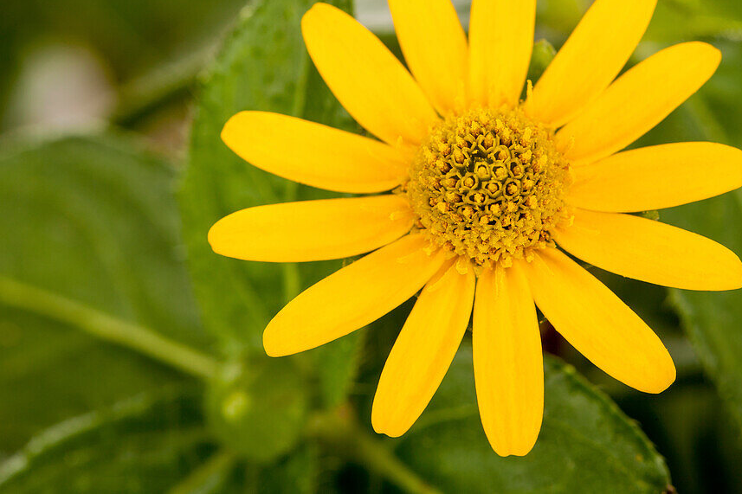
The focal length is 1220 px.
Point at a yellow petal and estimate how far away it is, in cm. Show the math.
Pixel: (312, 229)
Edges: (209, 240), (412, 218)
Apparent span = sqrt((412 - 209)**2 + (240 - 218)**2) = 204 px
Actual span ~ 1.3 cm
Distance from the camera = focal length * actual span / apparent span = 1220 * 1.3 / 204 = 7.8 cm
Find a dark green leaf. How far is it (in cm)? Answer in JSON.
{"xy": [236, 182], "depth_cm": 8.7}
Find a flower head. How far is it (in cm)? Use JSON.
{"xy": [487, 189], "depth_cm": 8.0}
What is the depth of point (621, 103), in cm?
7.7
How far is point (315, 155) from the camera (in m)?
0.078
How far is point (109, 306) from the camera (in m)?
0.106
